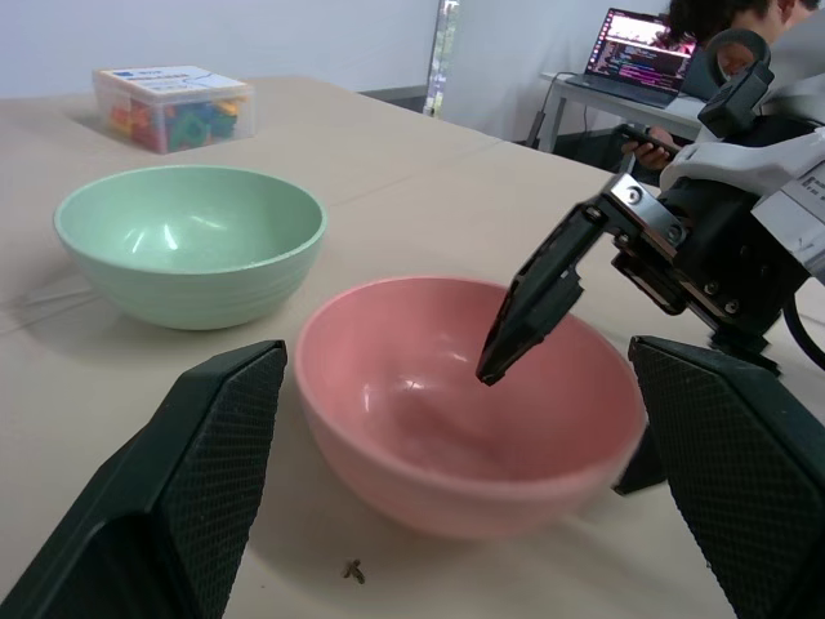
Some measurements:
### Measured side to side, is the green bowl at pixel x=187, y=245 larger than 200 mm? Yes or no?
no

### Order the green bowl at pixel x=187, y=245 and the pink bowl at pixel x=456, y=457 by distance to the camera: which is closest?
the pink bowl

